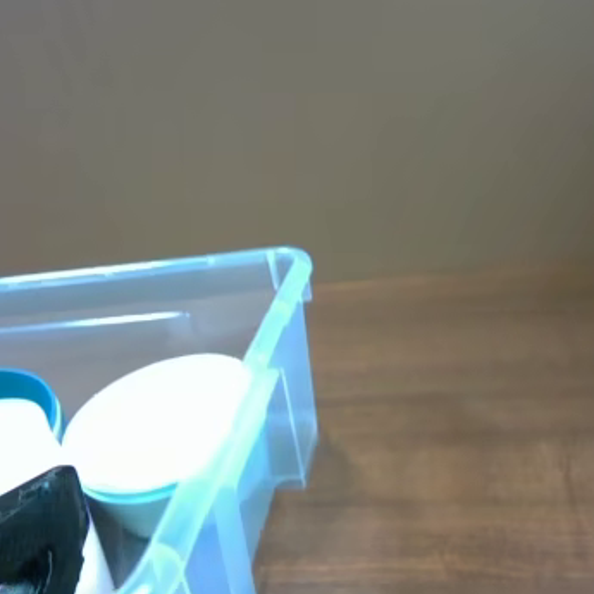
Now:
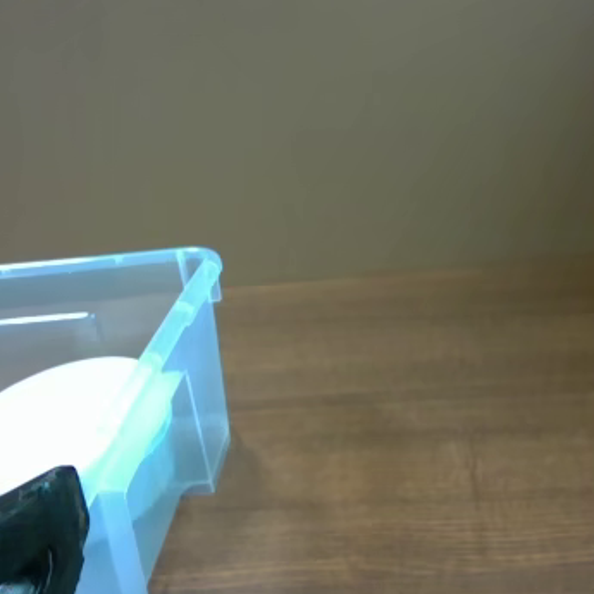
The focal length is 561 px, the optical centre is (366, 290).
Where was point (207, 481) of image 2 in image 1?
[299, 476]
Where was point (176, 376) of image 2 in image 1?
[275, 373]
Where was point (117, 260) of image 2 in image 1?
[212, 261]
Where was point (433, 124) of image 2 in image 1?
[514, 118]
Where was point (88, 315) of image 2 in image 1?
[184, 314]
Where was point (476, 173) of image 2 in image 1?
[559, 166]
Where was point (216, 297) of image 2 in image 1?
[306, 296]
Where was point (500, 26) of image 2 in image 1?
[585, 13]
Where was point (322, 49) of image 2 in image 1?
[401, 47]
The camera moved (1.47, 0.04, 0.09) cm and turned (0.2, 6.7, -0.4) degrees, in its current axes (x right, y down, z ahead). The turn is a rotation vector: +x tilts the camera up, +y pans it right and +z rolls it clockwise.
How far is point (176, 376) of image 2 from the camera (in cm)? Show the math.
In image 1: (275, 373)
Lens distortion: small
Corrected for the turn = (275, 373) rotated by (-0.2, -6.7, 0.4) degrees = (205, 376)
Disparity in x = 205 - 176 = 29 px
Pixels from centre = 205 - 366 = -161 px
Depth = (focal length * move right - pixels from centre * move ahead) / disparity = (561 * 1.47 - (-161) * 0.09) / 29 = (824.67 - (-14.49)) / 29 = 839.16 / 29 = 28.9 cm
